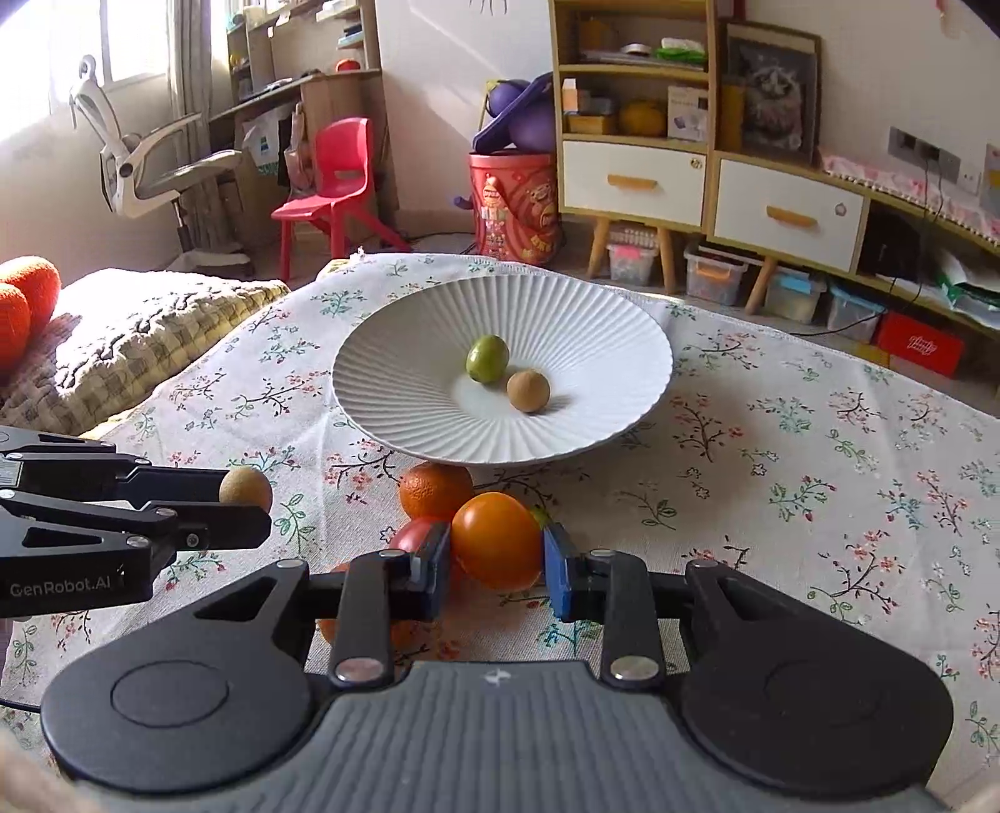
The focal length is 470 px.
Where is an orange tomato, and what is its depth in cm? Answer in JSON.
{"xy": [497, 540], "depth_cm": 13.7}
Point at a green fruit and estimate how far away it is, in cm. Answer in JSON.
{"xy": [486, 358], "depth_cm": 29.9}
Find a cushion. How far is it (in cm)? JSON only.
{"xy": [138, 338], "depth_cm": 34.9}
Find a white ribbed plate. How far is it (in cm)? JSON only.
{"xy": [388, 400], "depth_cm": 26.9}
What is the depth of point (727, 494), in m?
0.23
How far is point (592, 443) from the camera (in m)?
0.21
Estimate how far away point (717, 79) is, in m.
0.73
